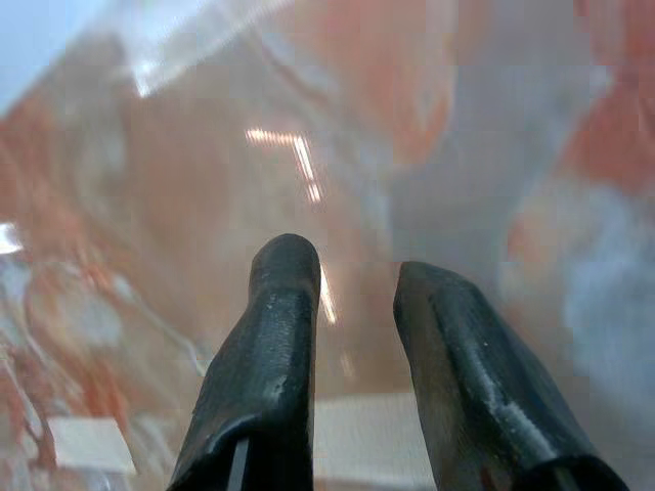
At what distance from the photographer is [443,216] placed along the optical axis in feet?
0.371

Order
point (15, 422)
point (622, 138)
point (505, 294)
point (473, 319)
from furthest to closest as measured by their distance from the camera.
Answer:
1. point (15, 422)
2. point (505, 294)
3. point (622, 138)
4. point (473, 319)

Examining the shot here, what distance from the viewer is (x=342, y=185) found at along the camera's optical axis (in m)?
0.126

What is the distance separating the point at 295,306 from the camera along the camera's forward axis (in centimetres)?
6.9

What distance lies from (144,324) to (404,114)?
15.6 centimetres

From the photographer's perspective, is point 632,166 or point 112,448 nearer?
point 632,166

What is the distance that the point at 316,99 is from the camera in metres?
0.123

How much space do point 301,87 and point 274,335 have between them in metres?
0.088

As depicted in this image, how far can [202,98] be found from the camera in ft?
0.472

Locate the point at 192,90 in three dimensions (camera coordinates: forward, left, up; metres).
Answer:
(0.145, 0.050, 0.057)

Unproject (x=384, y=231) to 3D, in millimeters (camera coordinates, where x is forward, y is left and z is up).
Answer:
(123, -15, 5)

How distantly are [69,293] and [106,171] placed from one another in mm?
84

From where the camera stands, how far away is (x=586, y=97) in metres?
0.091

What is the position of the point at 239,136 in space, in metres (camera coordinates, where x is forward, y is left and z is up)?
(0.140, 0.032, 0.039)

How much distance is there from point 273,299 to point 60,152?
0.589 ft

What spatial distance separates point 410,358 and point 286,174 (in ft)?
0.234

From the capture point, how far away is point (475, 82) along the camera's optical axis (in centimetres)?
10.1

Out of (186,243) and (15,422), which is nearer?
(186,243)

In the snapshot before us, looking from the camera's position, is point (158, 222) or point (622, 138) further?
point (158, 222)

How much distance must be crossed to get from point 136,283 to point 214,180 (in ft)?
0.244

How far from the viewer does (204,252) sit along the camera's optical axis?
6.41 inches

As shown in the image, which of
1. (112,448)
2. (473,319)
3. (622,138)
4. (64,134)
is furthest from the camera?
(112,448)

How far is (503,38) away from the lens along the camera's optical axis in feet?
0.314
